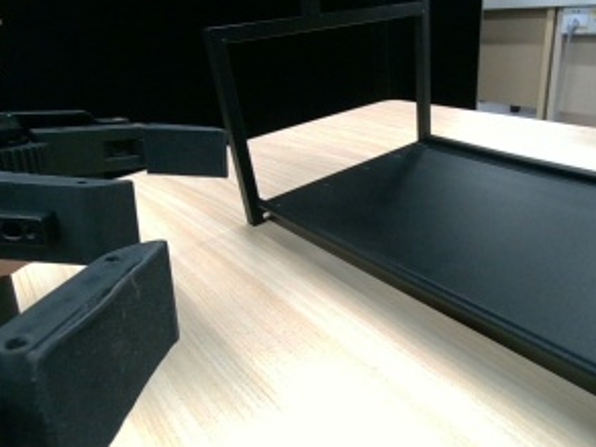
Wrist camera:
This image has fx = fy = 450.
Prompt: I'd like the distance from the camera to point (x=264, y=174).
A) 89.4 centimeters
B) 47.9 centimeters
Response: B

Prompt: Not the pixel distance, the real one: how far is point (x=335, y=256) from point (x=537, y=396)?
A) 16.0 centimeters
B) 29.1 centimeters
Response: A

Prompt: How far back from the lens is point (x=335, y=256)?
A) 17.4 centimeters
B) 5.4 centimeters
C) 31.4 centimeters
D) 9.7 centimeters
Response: C

